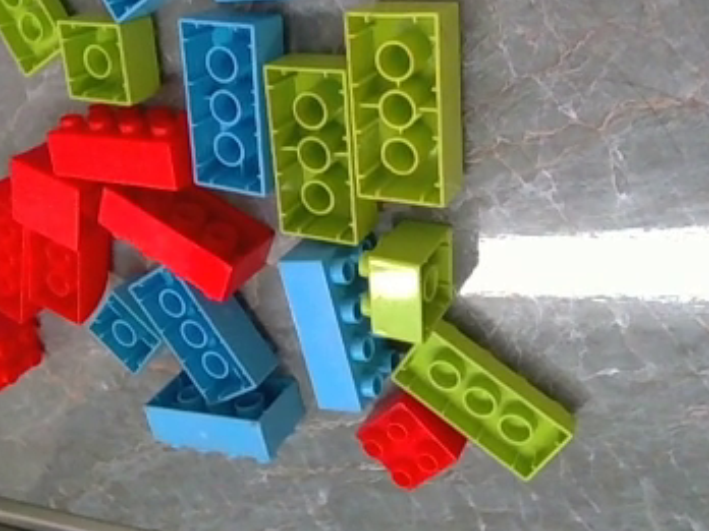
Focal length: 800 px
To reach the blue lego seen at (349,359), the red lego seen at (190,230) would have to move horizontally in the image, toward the right.
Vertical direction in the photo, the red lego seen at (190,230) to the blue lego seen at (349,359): down.
